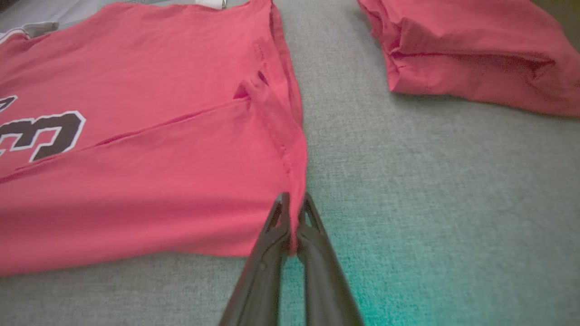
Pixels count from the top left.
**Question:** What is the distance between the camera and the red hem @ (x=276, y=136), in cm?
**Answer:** 12 centimeters

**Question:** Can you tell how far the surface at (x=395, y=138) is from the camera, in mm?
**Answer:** 129 millimeters

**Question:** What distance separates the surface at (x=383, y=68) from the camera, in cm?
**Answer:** 16 centimeters

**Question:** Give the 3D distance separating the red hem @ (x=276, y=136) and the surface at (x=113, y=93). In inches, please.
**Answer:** 5 inches

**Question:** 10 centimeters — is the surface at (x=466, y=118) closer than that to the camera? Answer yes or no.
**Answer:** no

